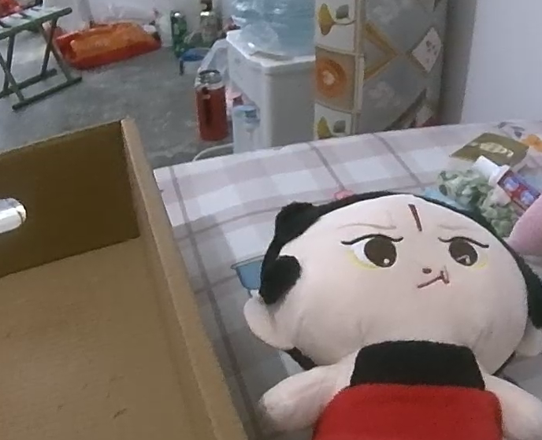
Q1. Can you tell how far the spot at pixel (511, 177) is from the camera?
(A) 44.2 cm (B) 194.5 cm (C) 21.1 cm (D) 92.8 cm
A1. A

Q2. Tell me the distance from the viewpoint to the spot at pixel (531, 57).
(A) 36.4 cm (B) 18.5 cm (C) 71.8 cm
A2. C

Q3. Depth check: is the spot at pixel (305, 240) in front of the spot at pixel (79, 115) from the camera's point of view?
(A) No (B) Yes
A3. B

